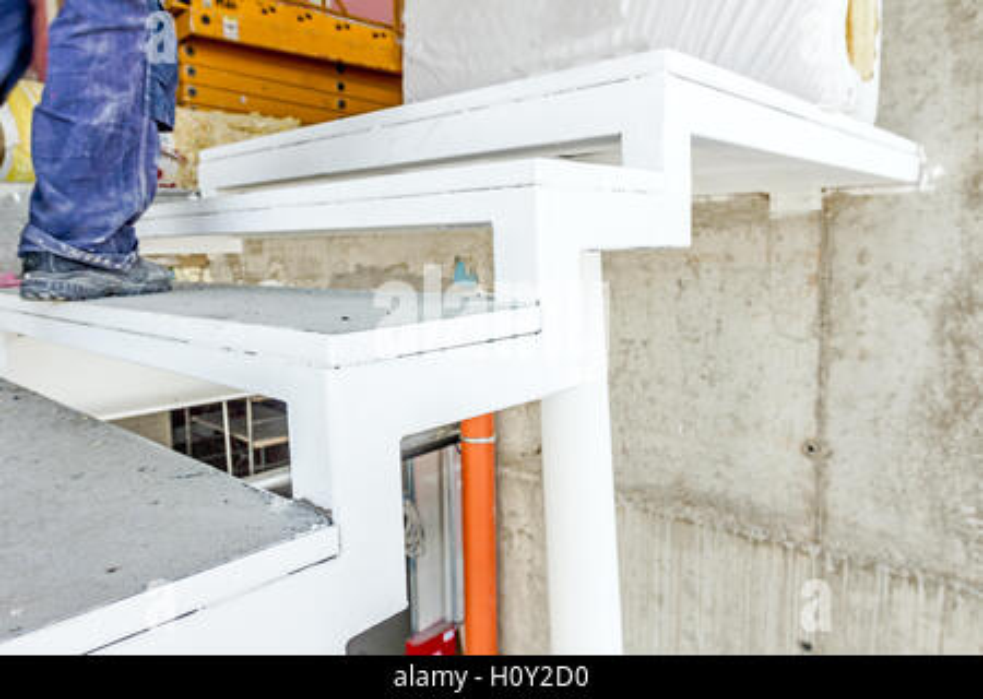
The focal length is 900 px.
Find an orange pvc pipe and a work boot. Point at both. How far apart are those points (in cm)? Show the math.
Orange pvc pipe: pixel (479, 536), depth ≈ 362.3 cm
Work boot: pixel (88, 280), depth ≈ 167.2 cm
Gap in the image plane ≈ 112.3 cm
Depth gap = 362.3 - 167.2 = 195.1 cm
Straight-line distance = √(gap in the image plane² + depth gap²) = √(112.3² + 195.1²) = 225.1 cm
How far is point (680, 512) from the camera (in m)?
3.04
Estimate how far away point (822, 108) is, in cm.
195.3
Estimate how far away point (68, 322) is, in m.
1.67
